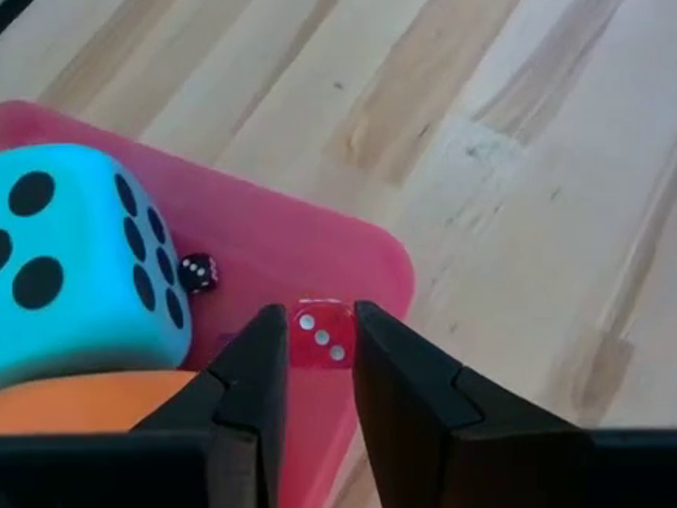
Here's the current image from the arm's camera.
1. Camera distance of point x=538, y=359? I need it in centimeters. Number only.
20.7
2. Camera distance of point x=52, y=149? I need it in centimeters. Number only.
16.6
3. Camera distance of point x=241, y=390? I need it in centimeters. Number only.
6.7
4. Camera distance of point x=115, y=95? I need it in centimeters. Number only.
27.2
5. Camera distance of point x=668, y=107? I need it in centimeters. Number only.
24.5
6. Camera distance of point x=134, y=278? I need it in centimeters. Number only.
15.7
